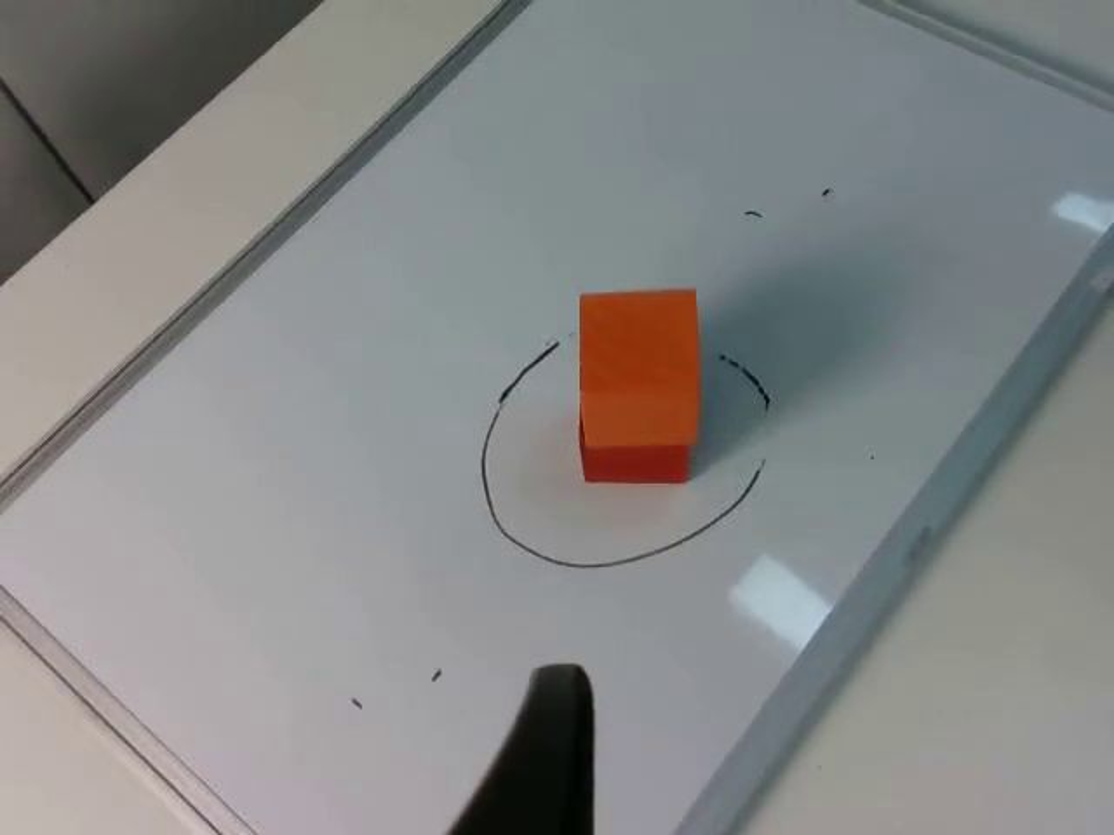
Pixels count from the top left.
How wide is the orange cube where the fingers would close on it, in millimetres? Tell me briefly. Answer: About 49 mm across.
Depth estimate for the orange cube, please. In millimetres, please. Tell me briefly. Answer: Looks like 440 mm.
